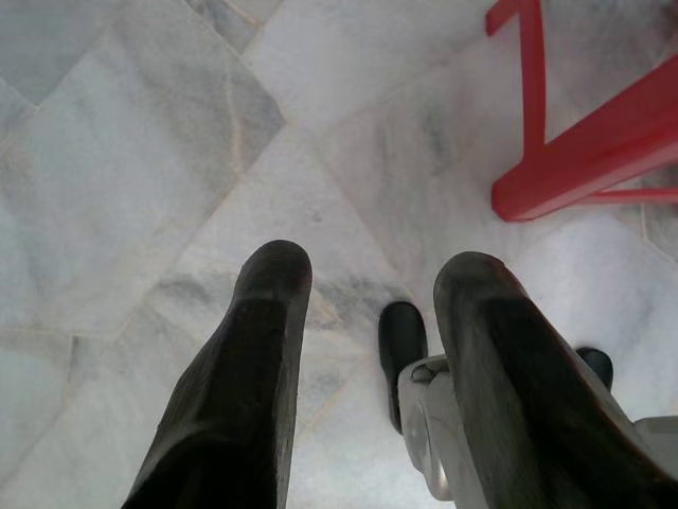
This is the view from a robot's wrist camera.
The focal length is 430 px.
> Camera-to-pixel (345, 32) range? Measure in cm. Just the number.
65.9
> How far into the scene is pixel (192, 118), counting from the camera? Measure in cm. Just the number.
66.0
> Distance of pixel (327, 402) from the lens? Measure in cm. Just the number.
63.0
> What is the distance between the camera and pixel (344, 339)? Measure in cm. Just the number.
63.5
> depth from camera for pixel (100, 125)
Measure in cm. Just the number.
66.6
> Give the depth of pixel (460, 119) relative to the camera. Measure in cm. Just the number.
64.8
> Distance, pixel (168, 191) to pixel (460, 119)? Measure in cm. Just the number.
46.2
